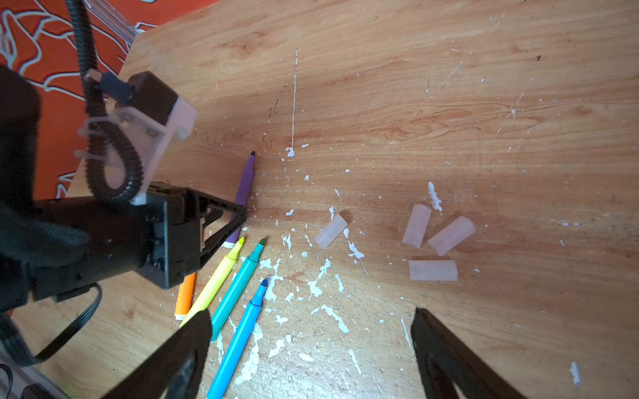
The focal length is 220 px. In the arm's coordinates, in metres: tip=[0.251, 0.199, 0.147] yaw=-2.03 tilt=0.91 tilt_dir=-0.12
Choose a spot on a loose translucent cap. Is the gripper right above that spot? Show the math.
Loose translucent cap: at (330, 230)
Where the gripper would land: (370, 305)
Gap right in the picture ≈ -0.034 m
Gap up in the picture ≈ 0.066 m
Picture right, in the arm's axes = (cos(yaw), sin(yaw)) = (cos(-2.03), sin(-2.03)) = (-0.443, -0.896)
Picture up, in the arm's axes = (-sin(yaw), cos(yaw)) = (0.896, -0.443)
Move = gap right × picture right + gap up × picture up = -0.034 × (-0.443, -0.896) + 0.066 × (0.896, -0.443) = (0.074, 0.001) m
Goal = tip + move = (0.251, 0.199) + (0.074, 0.001) = (0.325, 0.200) m
Distance to move = √(0.074² + 0.001²) = 0.074 m
Lined up (within 0.02 m)? 0.074 ≥ 0.02, so no
